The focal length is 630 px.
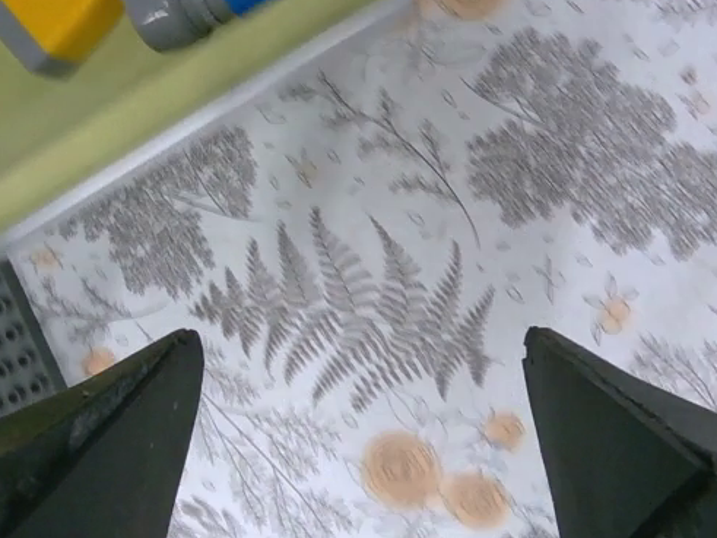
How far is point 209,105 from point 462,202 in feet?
0.495

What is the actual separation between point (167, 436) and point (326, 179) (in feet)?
0.688

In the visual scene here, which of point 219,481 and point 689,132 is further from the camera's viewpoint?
point 219,481

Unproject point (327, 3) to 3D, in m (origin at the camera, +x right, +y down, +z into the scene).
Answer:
(-0.008, -0.074, 0.174)

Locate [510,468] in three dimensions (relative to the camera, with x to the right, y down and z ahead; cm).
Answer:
(7.6, 9.9, 31.3)

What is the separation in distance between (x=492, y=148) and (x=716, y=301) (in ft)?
0.409

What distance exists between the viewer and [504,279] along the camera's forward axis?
30.5 centimetres

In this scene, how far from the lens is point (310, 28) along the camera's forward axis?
177 millimetres

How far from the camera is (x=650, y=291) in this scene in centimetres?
29.2

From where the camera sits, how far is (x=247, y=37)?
0.180 m

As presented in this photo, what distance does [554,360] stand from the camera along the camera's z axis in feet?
0.412

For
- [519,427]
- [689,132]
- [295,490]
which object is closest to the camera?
[689,132]

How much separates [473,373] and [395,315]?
0.159 feet

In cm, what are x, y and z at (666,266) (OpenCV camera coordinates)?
(14.3, -0.1, 29.0)

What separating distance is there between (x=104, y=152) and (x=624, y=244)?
22.6 cm

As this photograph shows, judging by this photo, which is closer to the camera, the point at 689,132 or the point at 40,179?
the point at 40,179

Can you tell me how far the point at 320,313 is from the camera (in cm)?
32.4

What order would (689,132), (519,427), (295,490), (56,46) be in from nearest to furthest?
(56,46) → (689,132) → (519,427) → (295,490)

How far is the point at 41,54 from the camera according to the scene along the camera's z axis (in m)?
0.230

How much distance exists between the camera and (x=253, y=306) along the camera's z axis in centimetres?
33.1

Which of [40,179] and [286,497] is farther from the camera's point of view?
[286,497]

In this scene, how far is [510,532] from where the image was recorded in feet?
1.039

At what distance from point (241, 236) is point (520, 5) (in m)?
0.176
